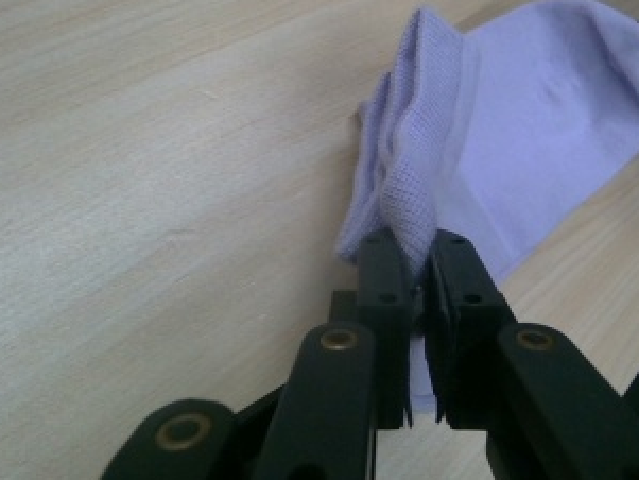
Range to point [170, 217], in meters?
Answer: 0.135 m.
Find the depth of the sock at [531, 100]. (in meters)
Answer: 0.177 m.
From the camera, how far is point [39, 360], in meters?
Answer: 0.119 m.
For this image, determine the depth of point [228, 177]. (in meters)
Answer: 0.143 m.
How far is point [94, 389] from where the picture was taken, in meters?
Answer: 0.122 m.
Let me know the depth of point [145, 209]. (in meters)
Answer: 0.134 m.
Tell me the distance from the viewpoint to point [113, 413]. (in meters)
Answer: 0.122 m.
What is the depth value of point [153, 183], in meters?
Answer: 0.135 m.
